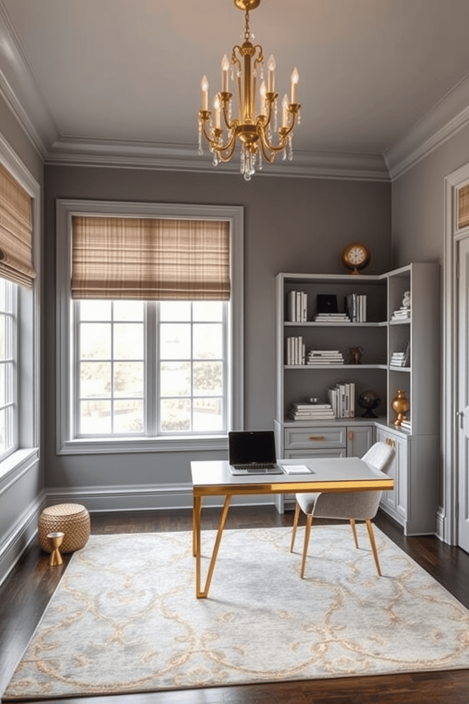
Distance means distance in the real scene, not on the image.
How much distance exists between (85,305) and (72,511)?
184 centimetres

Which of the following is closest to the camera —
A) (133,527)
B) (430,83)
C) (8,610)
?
(8,610)

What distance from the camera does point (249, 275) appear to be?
4812 mm

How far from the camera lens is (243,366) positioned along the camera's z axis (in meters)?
4.79

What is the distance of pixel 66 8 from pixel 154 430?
323 cm

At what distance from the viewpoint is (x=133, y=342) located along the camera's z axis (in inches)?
187

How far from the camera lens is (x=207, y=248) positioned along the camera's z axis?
188 inches

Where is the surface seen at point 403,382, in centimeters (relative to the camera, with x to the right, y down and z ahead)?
(149, 26, 459)

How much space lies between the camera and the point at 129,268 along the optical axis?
4.66m

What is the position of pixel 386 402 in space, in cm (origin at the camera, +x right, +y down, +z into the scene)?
(144, 48, 493)

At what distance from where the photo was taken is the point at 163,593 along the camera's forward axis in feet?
9.98

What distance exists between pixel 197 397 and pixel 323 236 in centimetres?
192

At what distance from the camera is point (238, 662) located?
7.71 feet

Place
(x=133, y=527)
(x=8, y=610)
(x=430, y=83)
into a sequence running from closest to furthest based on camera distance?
1. (x=8, y=610)
2. (x=430, y=83)
3. (x=133, y=527)

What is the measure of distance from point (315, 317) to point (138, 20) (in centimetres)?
273

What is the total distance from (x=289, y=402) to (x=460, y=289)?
1848 mm

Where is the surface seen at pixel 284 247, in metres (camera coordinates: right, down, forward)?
(0.47, -0.98, 4.86)

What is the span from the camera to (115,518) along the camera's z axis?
175 inches

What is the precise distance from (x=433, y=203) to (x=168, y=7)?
8.25ft

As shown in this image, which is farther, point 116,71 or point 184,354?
point 184,354

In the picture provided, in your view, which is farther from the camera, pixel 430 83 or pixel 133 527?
pixel 133 527

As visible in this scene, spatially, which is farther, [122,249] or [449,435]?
[122,249]

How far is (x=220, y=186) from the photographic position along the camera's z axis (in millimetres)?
4758
